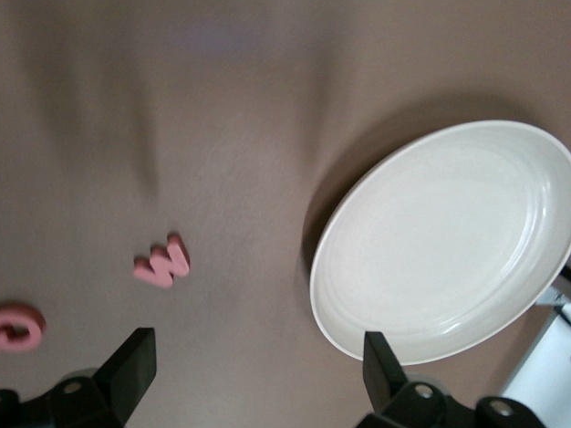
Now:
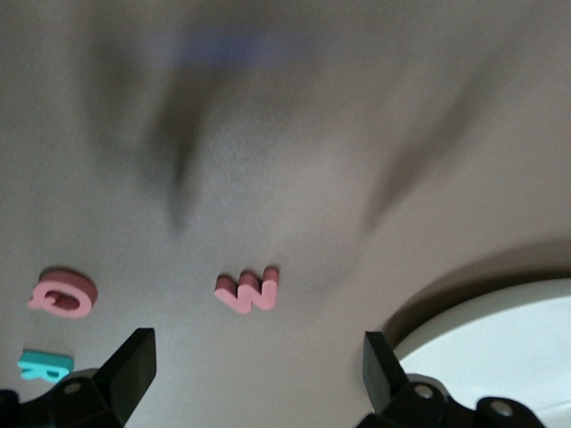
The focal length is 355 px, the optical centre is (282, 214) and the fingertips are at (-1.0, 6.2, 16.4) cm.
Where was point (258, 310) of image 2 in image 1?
[178, 278]
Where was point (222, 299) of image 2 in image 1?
[143, 279]
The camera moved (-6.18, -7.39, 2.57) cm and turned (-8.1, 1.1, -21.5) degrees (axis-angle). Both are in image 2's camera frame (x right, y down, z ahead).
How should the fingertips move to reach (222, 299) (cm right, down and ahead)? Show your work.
Same point in image 1: (143, 279)
Lens distortion: small
Corrected for the turn = (143, 279) rotated by (8.1, -1.1, 21.5) degrees = (131, 173)
Shift in y = 173 − 299 = -126 px
Pixels from centre = 173 − 214 = -41 px
Depth = (focal length × move down − pixels from centre × move ahead) ÷ shift = (355 × (-7.39) − (-41) × 2.57) ÷ (-126) = (-2623.45 − (-105.37)) ÷ (-126) = -2518.08 ÷ (-126) = 20.0 cm
Right of the camera = (x − centre x) × depth ÷ focal length = (222 − 282) × 20.0 ÷ 355 = -3.4 cm
Down from the camera = (y − centre y) × depth ÷ focal length = (299 − 214) × 20.0 ÷ 355 = 4.8 cm
Offset = (right, down, depth) − fingertips = (-3.4, 4.8, 20.0) − (-1.0, 6.2, 16.4) = (-2.4, -1.4, 3.6) cm
If I closed now, would that point be between the fingertips? no
